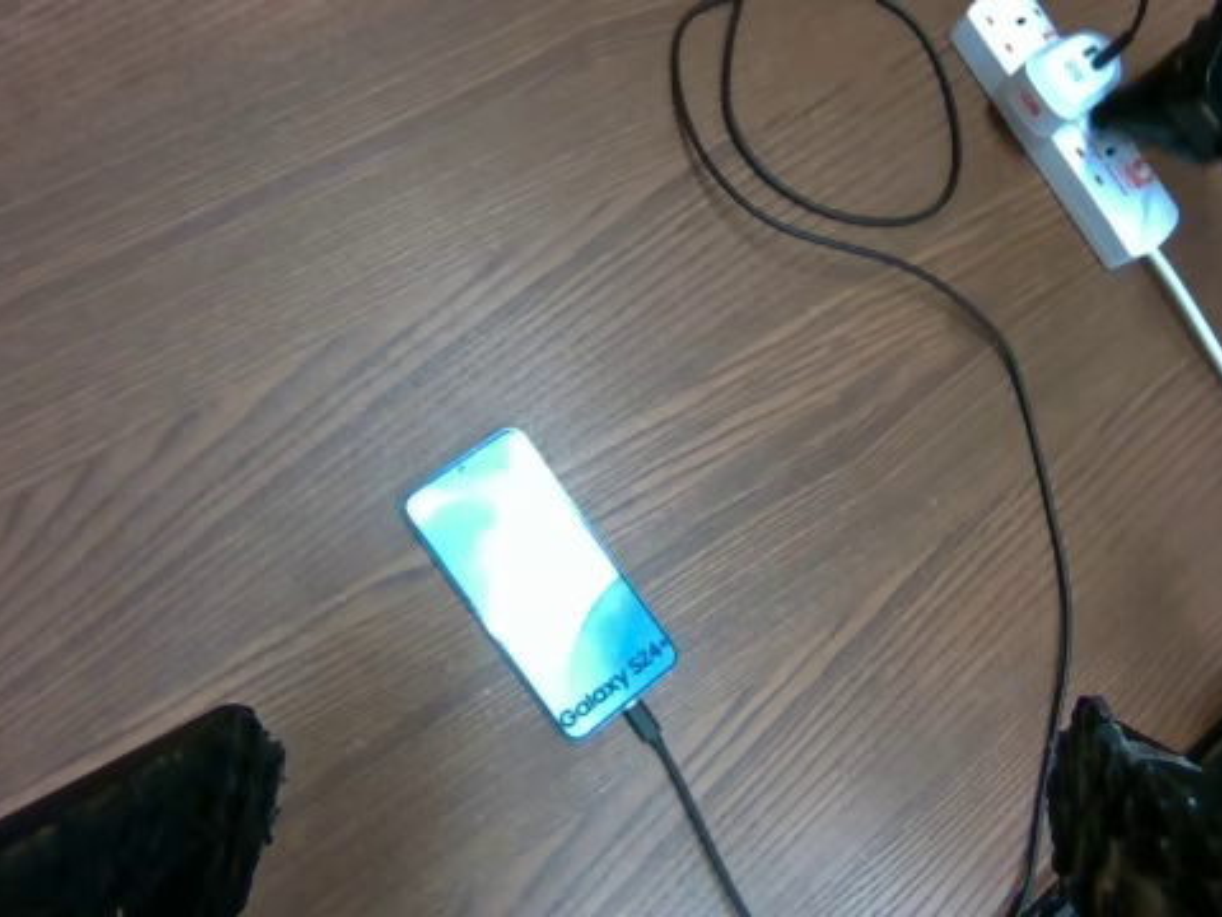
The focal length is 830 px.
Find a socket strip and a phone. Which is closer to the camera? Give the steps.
Socket strip: pixel (1106, 182), depth ≈ 55.9 cm
Phone: pixel (495, 518), depth ≈ 44.3 cm
Compare the depths: 44.3 < 55.9
Answer: phone
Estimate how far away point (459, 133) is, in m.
0.480
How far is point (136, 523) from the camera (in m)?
0.407
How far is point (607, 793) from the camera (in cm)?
44.0
